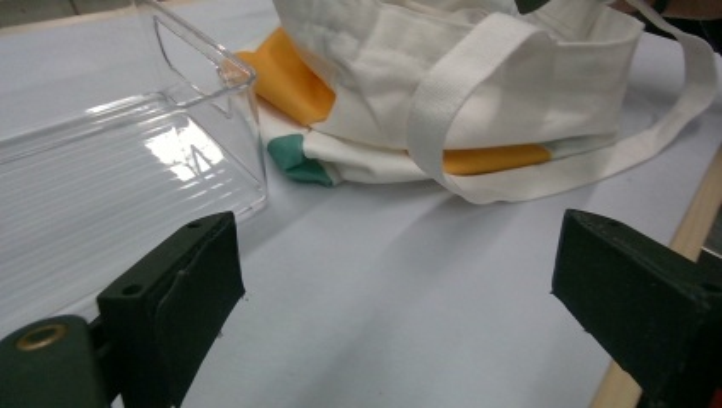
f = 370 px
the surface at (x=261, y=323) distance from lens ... 0.17 metres
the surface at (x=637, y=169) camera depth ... 0.27 metres
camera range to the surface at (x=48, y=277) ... 0.17 metres
